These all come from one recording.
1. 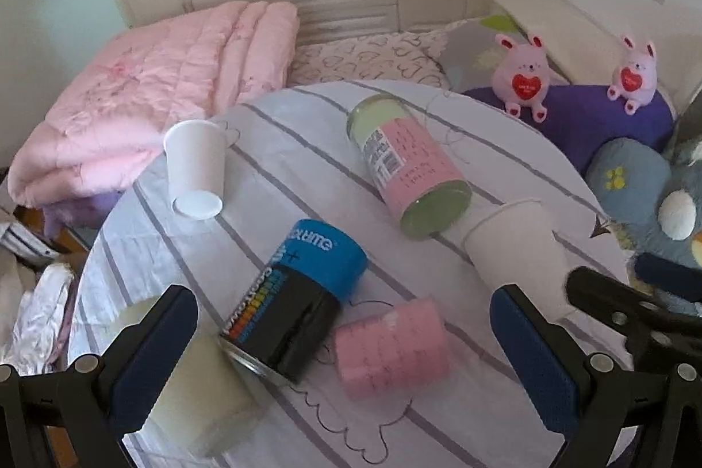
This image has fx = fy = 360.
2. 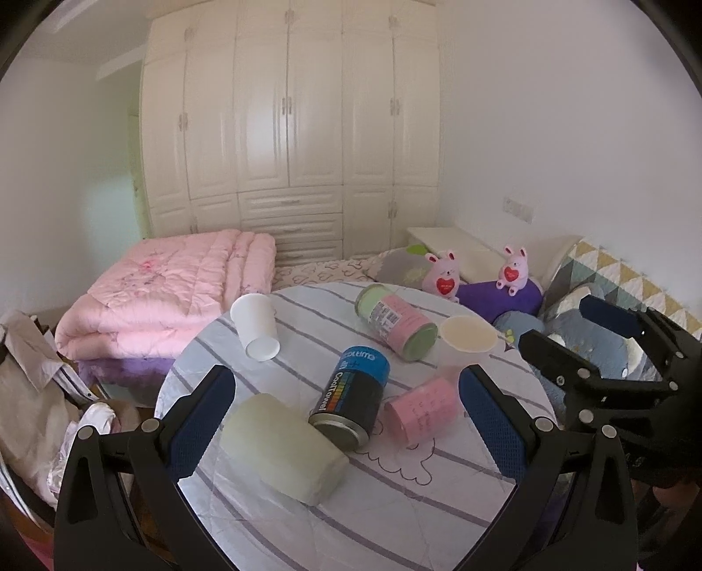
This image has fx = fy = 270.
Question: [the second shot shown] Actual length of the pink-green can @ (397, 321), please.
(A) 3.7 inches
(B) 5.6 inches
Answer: B

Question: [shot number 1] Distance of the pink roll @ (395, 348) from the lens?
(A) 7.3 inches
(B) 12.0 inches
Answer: A

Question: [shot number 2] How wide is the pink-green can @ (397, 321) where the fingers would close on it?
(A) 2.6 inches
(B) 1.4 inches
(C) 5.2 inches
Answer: A

